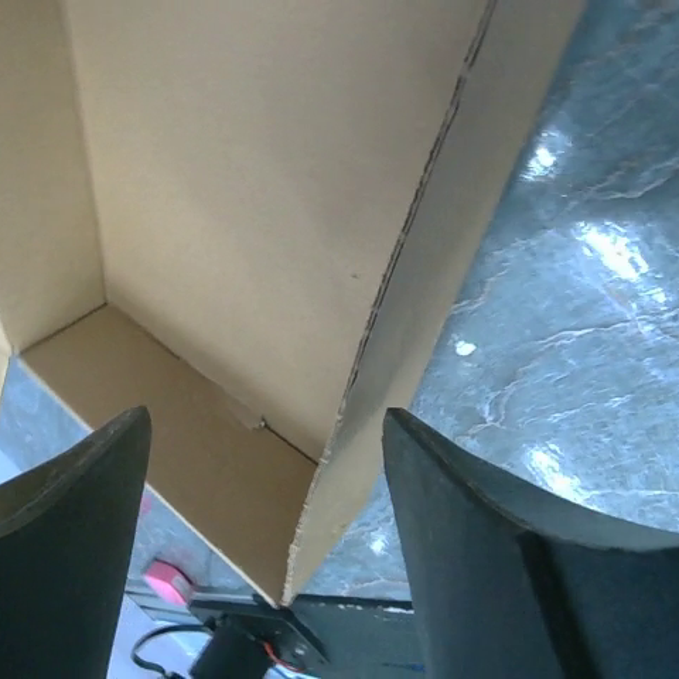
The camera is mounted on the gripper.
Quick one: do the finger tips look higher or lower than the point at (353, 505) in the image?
Higher.
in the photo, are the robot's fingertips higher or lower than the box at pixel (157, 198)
Lower.
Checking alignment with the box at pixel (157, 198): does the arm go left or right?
Left.
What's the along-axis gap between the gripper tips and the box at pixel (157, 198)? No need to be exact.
0.12m.
